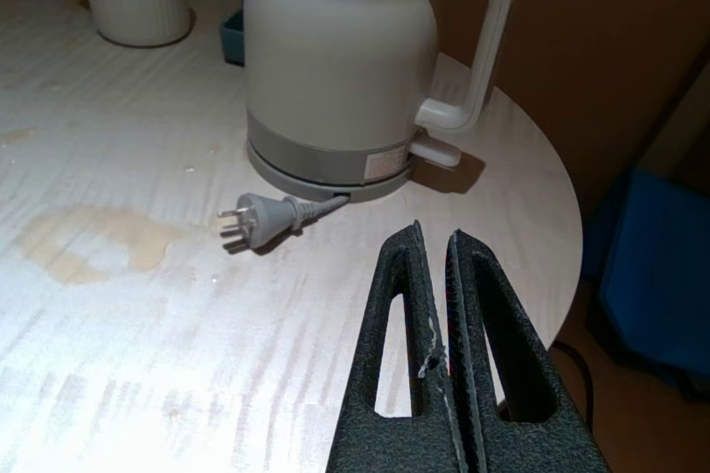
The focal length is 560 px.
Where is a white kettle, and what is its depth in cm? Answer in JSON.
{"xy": [338, 13], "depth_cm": 33.3}
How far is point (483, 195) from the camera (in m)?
0.456
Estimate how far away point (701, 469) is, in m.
0.652
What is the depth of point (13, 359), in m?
0.311
